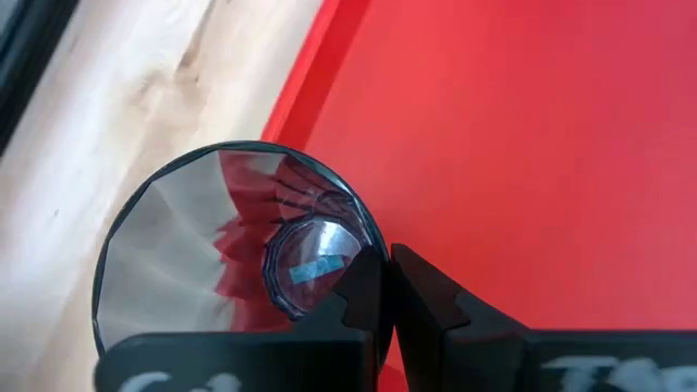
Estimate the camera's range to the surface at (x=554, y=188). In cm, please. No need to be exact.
Depth: 21 centimetres.
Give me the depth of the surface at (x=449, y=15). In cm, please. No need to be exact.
Approximately 23 centimetres.
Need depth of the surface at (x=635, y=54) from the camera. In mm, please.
213 millimetres from the camera.
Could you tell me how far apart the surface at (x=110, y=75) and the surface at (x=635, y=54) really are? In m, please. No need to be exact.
Straight line: 0.34 metres.
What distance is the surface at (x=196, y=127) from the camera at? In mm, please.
Its depth is about 235 millimetres.
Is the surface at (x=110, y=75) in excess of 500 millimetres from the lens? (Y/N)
N
